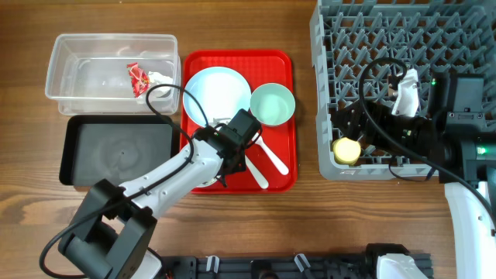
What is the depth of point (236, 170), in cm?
77.8
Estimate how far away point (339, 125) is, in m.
0.606
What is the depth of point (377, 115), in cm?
55.4
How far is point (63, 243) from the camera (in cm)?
44.4
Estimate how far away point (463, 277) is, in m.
0.418
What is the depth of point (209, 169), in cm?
56.0
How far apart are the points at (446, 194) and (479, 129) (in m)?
0.101
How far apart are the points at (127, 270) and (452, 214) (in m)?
0.411
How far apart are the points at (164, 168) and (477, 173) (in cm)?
39.7
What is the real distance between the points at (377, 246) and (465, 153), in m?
0.353
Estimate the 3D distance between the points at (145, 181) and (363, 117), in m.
0.344
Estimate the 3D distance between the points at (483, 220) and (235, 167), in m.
0.479
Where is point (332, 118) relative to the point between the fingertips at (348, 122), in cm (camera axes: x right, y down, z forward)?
-3.7, -0.7, -3.3
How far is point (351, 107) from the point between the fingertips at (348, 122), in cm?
8.2
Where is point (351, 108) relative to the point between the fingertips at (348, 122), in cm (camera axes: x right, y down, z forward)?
-1.7, -1.9, -7.8
